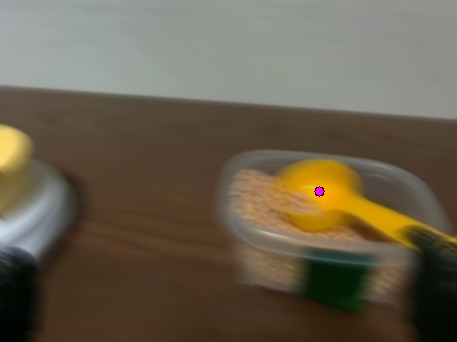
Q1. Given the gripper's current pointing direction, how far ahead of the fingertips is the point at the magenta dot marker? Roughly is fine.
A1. Measured along the approach axis, the fingertips are short of the point at the magenta dot marker by 21 cm.

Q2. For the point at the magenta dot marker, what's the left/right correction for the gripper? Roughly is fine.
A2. The sideways correction needed to align the end effector with the point at the magenta dot marker is 9 cm right.

